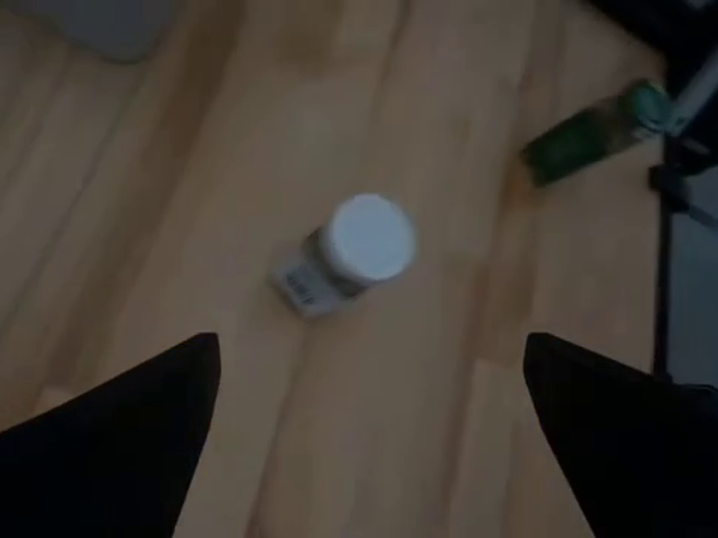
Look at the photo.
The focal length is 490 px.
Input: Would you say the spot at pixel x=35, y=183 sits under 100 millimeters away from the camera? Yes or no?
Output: No.
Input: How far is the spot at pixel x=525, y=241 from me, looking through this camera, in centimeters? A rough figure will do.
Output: 43 centimeters.
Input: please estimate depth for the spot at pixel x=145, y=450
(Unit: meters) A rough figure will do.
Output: 0.07 meters.
